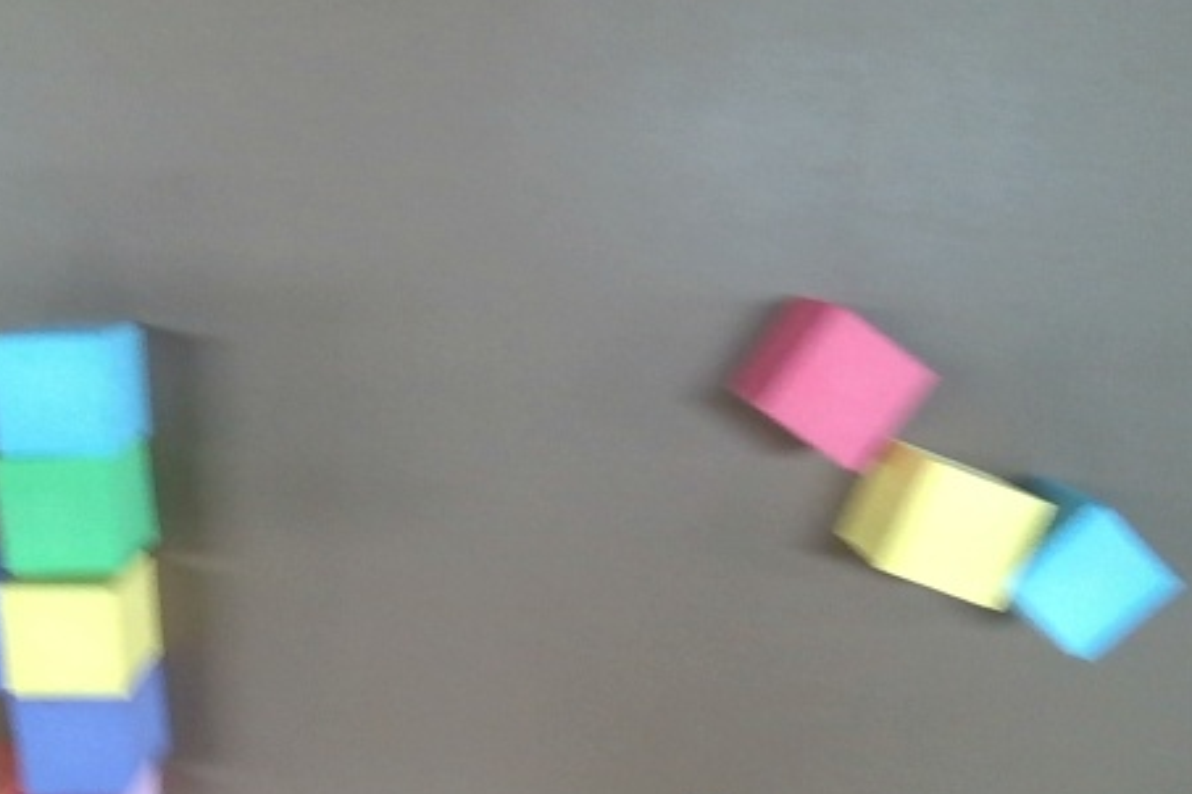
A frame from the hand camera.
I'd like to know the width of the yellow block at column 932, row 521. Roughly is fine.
0.06 metres
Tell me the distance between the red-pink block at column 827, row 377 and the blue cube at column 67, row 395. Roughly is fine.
0.37 metres
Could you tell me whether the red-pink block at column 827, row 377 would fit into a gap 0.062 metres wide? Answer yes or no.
no
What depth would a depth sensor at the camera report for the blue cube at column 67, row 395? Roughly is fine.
0.49 metres
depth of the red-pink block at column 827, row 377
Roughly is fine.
0.49 metres
